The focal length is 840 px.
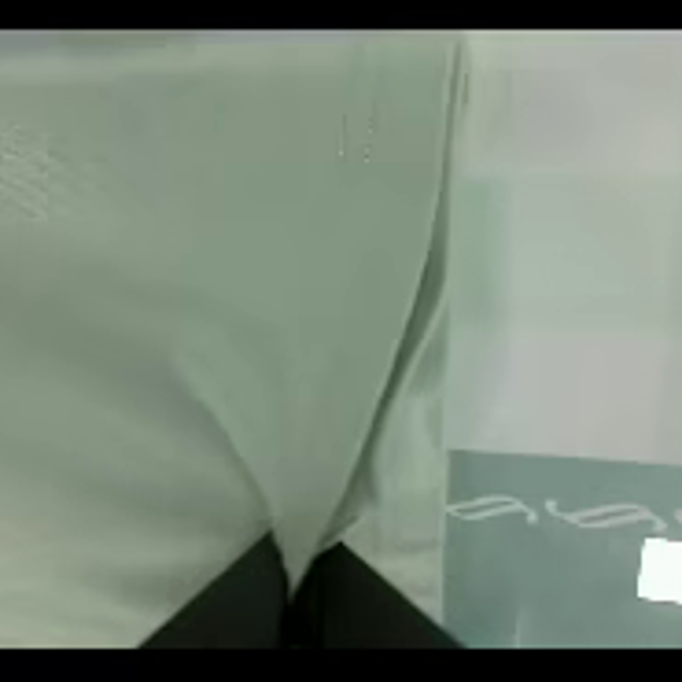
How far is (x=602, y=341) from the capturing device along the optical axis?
0.23 m

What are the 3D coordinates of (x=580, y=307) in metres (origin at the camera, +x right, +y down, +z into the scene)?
(0.063, -0.009, 0.227)

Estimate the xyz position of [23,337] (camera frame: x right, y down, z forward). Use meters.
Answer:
(-0.100, -0.001, 0.262)

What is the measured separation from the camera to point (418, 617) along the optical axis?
0.14 meters

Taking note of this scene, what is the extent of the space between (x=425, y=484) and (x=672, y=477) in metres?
0.07

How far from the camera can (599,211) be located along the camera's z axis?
217 millimetres

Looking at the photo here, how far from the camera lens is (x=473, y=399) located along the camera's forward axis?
0.24 metres

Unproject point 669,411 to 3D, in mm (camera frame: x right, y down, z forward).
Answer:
(88, 19, 233)

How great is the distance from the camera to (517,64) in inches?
8.19

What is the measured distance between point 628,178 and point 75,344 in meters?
0.16

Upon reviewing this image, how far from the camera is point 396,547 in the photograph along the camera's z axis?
0.27 m

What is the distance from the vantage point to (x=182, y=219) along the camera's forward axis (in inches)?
9.42

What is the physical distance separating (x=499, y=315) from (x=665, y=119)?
2.41 inches

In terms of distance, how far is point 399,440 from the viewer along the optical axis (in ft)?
0.83

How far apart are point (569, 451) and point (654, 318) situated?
0.04 m

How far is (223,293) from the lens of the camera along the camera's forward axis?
0.804 feet

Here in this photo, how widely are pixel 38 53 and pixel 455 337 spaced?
139 mm

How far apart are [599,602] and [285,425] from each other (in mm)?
111
